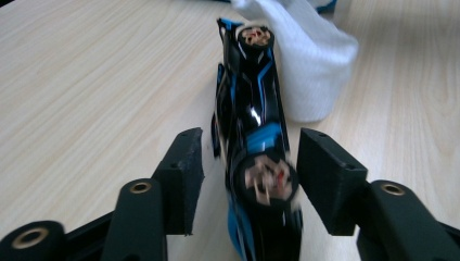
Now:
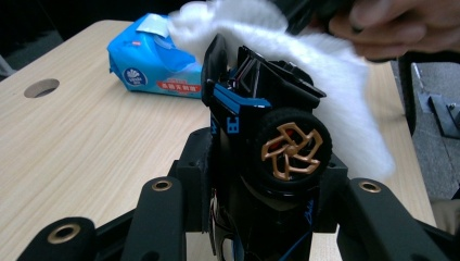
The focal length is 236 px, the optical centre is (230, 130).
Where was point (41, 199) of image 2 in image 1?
[87, 83]
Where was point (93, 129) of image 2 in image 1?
[139, 27]
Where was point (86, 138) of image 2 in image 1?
[131, 34]
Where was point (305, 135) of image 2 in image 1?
moved
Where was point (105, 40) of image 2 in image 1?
out of view
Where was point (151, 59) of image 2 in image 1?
out of view
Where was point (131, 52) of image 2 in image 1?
out of view
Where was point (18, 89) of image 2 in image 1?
out of view
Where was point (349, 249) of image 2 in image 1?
on the gripper
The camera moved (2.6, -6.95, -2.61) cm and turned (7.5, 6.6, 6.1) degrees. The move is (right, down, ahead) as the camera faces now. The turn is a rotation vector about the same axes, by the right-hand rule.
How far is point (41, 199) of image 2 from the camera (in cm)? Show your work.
In image 1: (87, 83)
Lens distortion: small
With the camera's turn undone = (87, 83) rotated by (-7.5, -6.6, -6.1) degrees = (46, 130)
Disparity in y = 130 − 199 = -69 px
Pixels from centre = 130 − 130 = 0 px
Depth = (focal length × move down − pixels from centre × move ahead) ÷ disparity = (236 × (-6.95) − 0 × (-2.61)) ÷ (-69) = (-1640.2 − 0) ÷ (-69) = -1640.2 ÷ (-69) = 23.8 cm
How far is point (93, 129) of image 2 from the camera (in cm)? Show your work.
In image 1: (139, 27)
Lens distortion: small
With the camera's turn undone = (139, 27) rotated by (-7.5, -6.6, -6.1) degrees = (102, 69)
Disparity in y = 69 − 129 = -60 px
Pixels from centre = 69 − 130 = -61 px
Depth = (focal length × move down − pixels from centre × move ahead) ÷ disparity = (236 × (-6.95) − (-61) × (-2.61)) ÷ (-60) = (-1640.2 − 159.21) ÷ (-60) = -1799.41 ÷ (-60) = 30.0 cm
